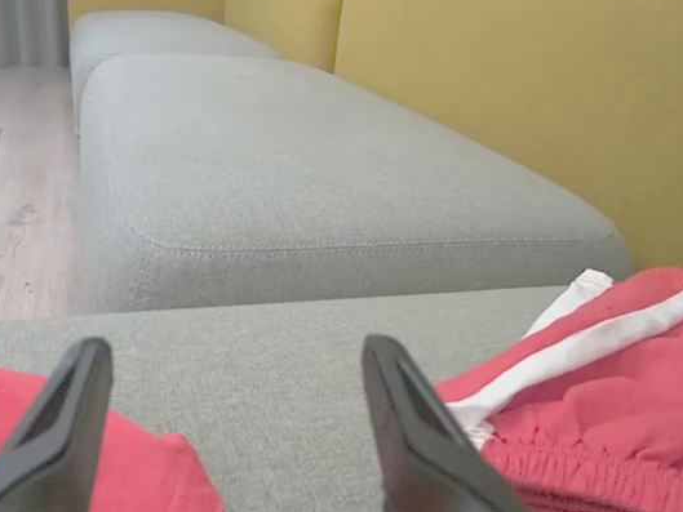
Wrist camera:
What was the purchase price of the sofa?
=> The photo cannot show that.
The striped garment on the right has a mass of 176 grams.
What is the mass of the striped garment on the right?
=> The striped garment has a mass of 176 grams.
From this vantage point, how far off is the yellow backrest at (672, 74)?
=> around 75.9 cm
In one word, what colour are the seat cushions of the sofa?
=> Grey
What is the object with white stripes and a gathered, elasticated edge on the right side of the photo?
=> It is a piece of clothing with an elasticated edge.
